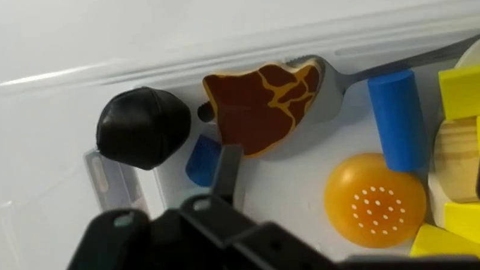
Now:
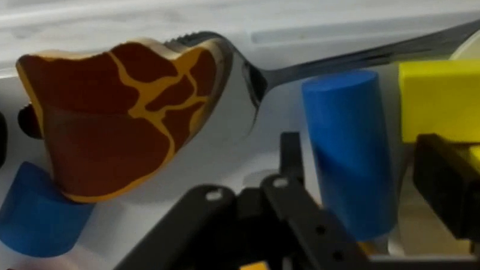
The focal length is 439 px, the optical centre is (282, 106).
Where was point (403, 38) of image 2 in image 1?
[429, 48]
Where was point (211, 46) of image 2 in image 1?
[315, 64]
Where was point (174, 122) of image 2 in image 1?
[295, 108]
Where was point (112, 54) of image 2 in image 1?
[259, 71]
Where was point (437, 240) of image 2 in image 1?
[456, 171]
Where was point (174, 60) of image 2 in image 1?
[294, 73]
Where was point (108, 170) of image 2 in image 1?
[256, 138]
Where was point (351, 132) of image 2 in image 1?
[399, 108]
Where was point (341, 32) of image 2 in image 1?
[390, 47]
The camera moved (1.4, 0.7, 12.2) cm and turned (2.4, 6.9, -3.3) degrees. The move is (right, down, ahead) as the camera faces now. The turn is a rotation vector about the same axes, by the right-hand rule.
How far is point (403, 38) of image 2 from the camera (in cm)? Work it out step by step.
Match in image 1: (429, 48)
Lens distortion: small
With the camera's turn undone = (429, 48) rotated by (-2.4, -6.9, 3.3) degrees = (374, 75)
Parallax in y = 75 - 38 = 37 px
Pixels from centre = 75 - 106 = -31 px
Depth = (focal length * move down - pixels from centre * move ahead) / parallax = (439 * 0.7 - (-31) * 12.2) / 37 = (307.3 - (-378.2)) / 37 = 685.5 / 37 = 18.5 cm
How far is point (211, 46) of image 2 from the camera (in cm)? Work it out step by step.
Match in image 1: (315, 64)
Lens distortion: small
With the camera's turn undone = (315, 64) rotated by (-2.4, -6.9, 3.3) degrees = (264, 83)
Parallax in x = 264 - 211 = 53 px
Pixels from centre = 264 - 282 = -18 px
Depth = (focal length * move right - pixels from centre * move ahead) / parallax = (439 * 1.4 - (-18) * 12.2) / 53 = (614.6 - (-219.6)) / 53 = 834.2 / 53 = 15.7 cm
